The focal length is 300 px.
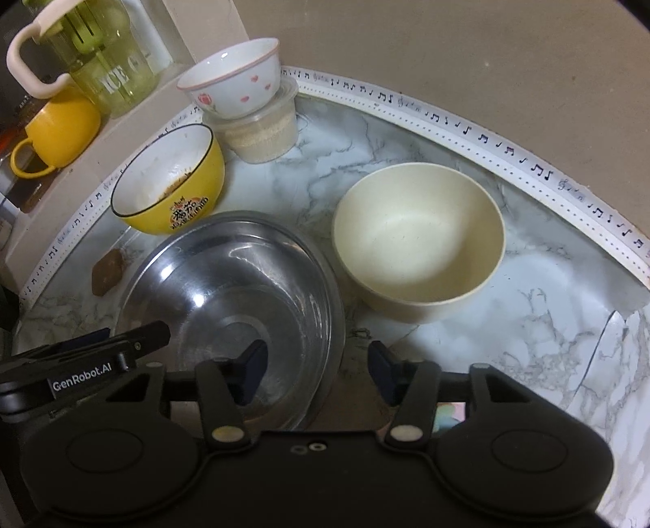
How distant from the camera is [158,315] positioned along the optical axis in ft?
0.69

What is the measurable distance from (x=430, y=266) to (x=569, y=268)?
0.13 meters

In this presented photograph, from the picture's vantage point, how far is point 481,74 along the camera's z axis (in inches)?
5.90

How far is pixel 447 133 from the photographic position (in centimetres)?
21.1

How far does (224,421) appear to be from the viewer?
0.199 ft

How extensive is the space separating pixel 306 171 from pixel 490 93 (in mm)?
200

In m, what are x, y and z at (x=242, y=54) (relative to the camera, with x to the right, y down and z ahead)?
(-0.086, -0.251, 0.267)

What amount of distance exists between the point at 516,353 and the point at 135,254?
1.302 ft

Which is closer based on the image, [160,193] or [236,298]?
[236,298]

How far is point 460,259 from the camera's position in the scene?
216mm

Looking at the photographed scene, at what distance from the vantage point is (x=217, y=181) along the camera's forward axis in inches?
10.76

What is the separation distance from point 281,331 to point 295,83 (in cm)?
26.4

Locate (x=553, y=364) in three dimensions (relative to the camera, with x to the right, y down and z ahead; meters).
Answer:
(0.172, 0.065, 0.165)

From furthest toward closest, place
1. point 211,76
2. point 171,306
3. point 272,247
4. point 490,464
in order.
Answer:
point 211,76 → point 171,306 → point 272,247 → point 490,464

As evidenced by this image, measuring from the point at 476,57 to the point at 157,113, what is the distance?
13.21 inches

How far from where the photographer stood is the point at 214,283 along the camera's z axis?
232 millimetres

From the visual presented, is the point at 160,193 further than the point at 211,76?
Yes

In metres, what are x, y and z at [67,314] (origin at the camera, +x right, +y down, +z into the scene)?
(-0.349, 0.053, 0.310)

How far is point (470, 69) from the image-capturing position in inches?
6.03

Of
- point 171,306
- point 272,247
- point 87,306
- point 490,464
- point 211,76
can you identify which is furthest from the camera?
point 87,306

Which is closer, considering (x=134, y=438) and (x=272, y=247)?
(x=134, y=438)

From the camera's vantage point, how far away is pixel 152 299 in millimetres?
208

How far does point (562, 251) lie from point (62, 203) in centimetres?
51.3
